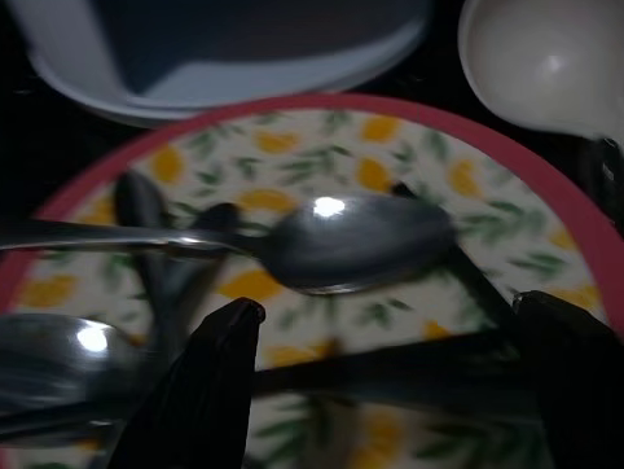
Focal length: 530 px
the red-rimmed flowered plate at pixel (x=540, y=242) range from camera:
17.6cm
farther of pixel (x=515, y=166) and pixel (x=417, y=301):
Pixel (x=515, y=166)
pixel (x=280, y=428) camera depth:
14.6cm
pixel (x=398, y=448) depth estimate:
14.0cm
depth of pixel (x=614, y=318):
15.4cm
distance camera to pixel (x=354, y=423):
14.6cm
